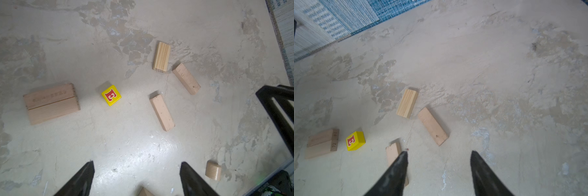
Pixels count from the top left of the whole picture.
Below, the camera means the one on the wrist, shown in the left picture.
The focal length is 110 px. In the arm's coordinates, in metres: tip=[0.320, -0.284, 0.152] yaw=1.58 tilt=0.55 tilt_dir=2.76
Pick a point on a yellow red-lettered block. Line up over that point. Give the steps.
Yellow red-lettered block: at (111, 95)
Where the gripper would land: (120, 123)
Offset right in the picture ≈ -0.020 m
Offset up in the picture ≈ 0.054 m
Picture right, in the arm's axes = (cos(yaw), sin(yaw)) = (cos(1.58), sin(1.58)) = (-0.009, 1.000)
Picture up, in the arm's axes = (-sin(yaw), cos(yaw)) = (-1.000, -0.009)
Move = offset right · picture right + offset up · picture up = -0.020 · (-0.009, 1.000) + 0.054 · (-1.000, -0.009) = (-0.054, -0.020) m
New position = tip + move = (0.320, -0.284) + (-0.054, -0.020) = (0.266, -0.304) m
Length of the move = √((-0.054)² + (-0.020)²) = 0.058 m
Lined up before moving (within 0.02 m)? 0.058 ≥ 0.02, so no
